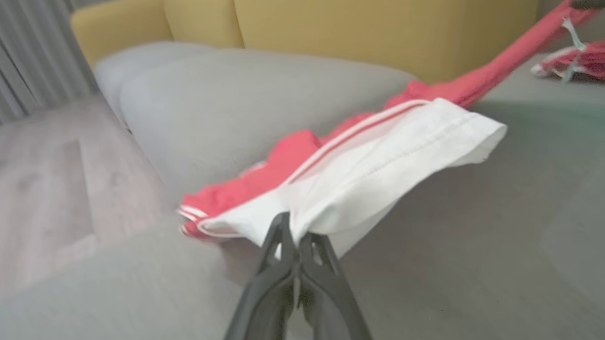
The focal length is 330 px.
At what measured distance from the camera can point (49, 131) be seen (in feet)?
7.271

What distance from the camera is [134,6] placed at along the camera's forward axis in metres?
2.339

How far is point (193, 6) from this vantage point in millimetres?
1883

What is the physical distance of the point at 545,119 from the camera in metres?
0.378

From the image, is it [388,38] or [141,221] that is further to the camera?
[141,221]

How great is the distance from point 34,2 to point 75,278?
3.417 metres

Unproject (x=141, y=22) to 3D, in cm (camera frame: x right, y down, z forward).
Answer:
(-114.3, -104.7, 238.2)

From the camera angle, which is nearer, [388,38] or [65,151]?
[388,38]

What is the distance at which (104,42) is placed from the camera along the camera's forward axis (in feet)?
7.627

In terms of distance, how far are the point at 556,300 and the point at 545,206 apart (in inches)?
3.64

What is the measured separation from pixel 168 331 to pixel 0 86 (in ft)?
11.688

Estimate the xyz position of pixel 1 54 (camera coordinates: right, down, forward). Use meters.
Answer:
(-2.470, -0.950, 2.636)

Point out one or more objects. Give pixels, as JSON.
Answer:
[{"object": "white cloth", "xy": [377, 171]}]

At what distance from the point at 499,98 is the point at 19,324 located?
1.952ft

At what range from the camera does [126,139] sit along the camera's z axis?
177.9cm

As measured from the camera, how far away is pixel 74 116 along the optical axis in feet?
8.046

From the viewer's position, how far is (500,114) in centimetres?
40.5

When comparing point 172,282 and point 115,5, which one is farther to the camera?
point 115,5
